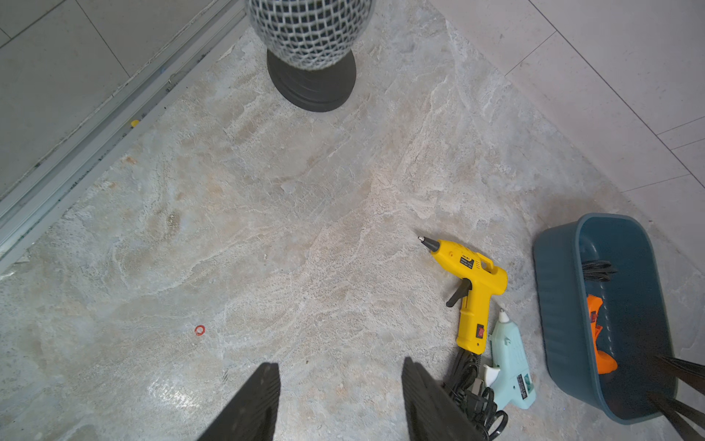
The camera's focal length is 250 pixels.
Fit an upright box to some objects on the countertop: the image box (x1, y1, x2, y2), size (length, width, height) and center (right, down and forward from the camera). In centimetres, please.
- yellow glue gun: [419, 237, 508, 354], [14.6, 8.9, 2.3], [15.3, 7.7, 32.3] cm

